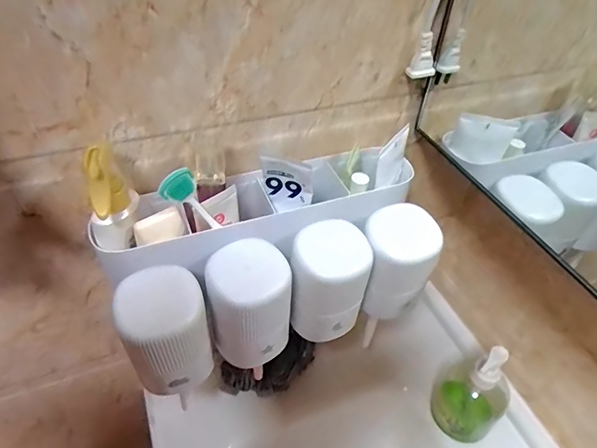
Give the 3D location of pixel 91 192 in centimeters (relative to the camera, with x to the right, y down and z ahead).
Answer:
(-14.5, -2.2, 30.1)

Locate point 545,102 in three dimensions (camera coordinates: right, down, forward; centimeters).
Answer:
(28.9, -14.2, 50.4)

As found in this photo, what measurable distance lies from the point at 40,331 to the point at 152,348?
205mm

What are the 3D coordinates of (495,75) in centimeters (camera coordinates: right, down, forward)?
(20.5, -15.4, 44.8)

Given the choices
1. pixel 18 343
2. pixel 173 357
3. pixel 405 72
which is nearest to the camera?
pixel 173 357

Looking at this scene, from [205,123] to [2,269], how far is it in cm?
22.2

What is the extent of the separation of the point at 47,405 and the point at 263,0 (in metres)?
0.535

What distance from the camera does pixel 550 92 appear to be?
19.46 inches

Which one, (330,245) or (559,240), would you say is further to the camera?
(559,240)

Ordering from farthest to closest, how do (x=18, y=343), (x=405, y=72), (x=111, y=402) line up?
(x=111, y=402) > (x=18, y=343) > (x=405, y=72)

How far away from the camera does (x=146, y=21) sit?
0.294 meters

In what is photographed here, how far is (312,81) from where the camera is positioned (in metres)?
0.377

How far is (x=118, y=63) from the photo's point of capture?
12.29 inches

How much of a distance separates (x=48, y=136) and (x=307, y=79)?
21.1 cm

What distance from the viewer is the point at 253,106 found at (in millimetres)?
373

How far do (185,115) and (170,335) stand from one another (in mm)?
176

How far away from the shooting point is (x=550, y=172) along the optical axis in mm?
459

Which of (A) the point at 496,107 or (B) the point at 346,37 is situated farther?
(A) the point at 496,107

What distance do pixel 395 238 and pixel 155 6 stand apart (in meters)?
0.264

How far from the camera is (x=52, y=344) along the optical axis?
468 mm

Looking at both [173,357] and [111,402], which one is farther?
[111,402]

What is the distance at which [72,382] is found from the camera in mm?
527

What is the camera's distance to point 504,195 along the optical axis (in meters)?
0.428
